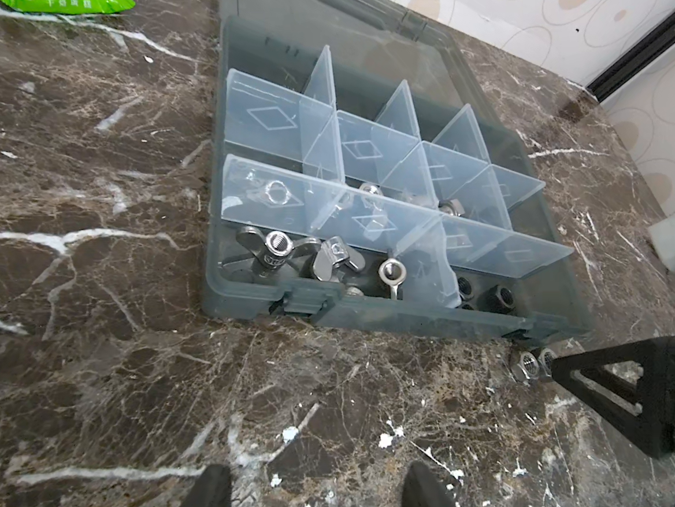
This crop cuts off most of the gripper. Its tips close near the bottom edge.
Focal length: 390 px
The translucent divider near [275, 198] closer than 13 cm to the fingertips?
A. No
B. Yes
-> A.
